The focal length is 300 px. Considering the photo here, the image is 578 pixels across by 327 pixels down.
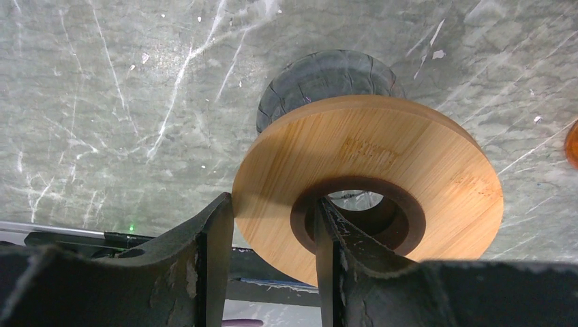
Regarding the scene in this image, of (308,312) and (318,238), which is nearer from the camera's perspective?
(318,238)

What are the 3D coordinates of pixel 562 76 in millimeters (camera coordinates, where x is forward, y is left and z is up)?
(216, -204, 66)

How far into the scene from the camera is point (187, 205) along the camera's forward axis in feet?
0.991

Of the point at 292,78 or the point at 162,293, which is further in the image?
the point at 292,78

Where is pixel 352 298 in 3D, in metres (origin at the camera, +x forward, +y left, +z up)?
(0.069, -0.015, -0.031)

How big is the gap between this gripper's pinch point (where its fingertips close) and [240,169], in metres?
0.029

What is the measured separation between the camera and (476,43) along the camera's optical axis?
0.200 metres

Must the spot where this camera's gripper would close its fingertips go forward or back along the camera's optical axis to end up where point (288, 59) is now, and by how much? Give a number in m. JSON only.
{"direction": "forward", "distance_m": 0.058}

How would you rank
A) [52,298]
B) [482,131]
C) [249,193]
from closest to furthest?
[52,298], [249,193], [482,131]

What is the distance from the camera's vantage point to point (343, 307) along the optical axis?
0.080m

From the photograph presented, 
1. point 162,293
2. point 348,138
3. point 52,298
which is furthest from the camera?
point 348,138

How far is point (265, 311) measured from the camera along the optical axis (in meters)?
0.449

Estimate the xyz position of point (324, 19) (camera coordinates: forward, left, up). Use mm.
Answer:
(190, -23, 95)

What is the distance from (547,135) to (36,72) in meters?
0.409

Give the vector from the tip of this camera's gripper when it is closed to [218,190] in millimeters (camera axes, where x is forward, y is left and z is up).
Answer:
(139, 62, -7)

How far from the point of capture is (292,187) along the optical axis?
133 mm

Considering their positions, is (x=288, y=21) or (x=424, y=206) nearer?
(x=424, y=206)

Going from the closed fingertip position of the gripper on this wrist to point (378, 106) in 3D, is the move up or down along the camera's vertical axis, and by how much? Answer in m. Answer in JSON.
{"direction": "up", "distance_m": 0.039}

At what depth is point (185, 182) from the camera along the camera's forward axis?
0.282 meters

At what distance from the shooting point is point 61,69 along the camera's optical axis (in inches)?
8.28

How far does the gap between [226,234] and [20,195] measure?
0.957 ft

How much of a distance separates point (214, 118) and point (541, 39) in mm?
241

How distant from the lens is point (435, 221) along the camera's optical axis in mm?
131

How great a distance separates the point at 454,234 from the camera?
0.441 ft

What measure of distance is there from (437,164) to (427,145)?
0.010m

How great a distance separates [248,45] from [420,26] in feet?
0.379

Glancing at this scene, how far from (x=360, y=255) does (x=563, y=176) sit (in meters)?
0.320
